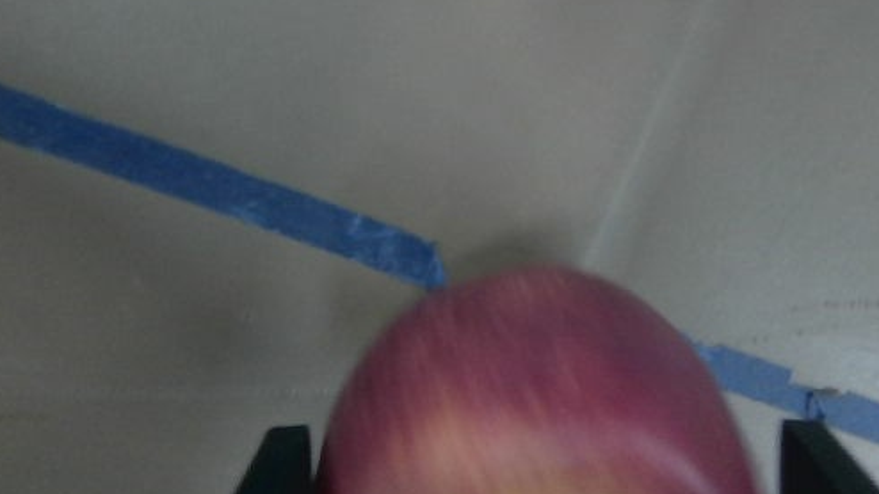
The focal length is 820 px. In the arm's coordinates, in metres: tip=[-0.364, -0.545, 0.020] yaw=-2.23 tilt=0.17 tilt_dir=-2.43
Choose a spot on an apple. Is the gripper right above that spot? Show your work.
Apple: at (529, 427)
Spot straight below the gripper: (540, 446)
Gap right in the image ≈ -0.009 m
Gap up in the image ≈ 0.021 m
Image right, in the arm's axes = (cos(yaw), sin(yaw)) = (cos(-2.23), sin(-2.23)) = (-0.612, -0.790)
Image up, in the arm's axes = (-sin(yaw), cos(yaw)) = (0.790, -0.612)
Move = gap right × image right + gap up × image up = -0.009 × (-0.612, -0.790) + 0.021 × (0.790, -0.612) = (0.022, -0.006) m
Target = tip + move = (-0.364, -0.545) + (0.022, -0.006) = (-0.342, -0.551) m
Distance to move = √(0.022² + (-0.006)²) = 0.023 m
Lined up (within 0.02 m)? 0.023 ≥ 0.02, so no
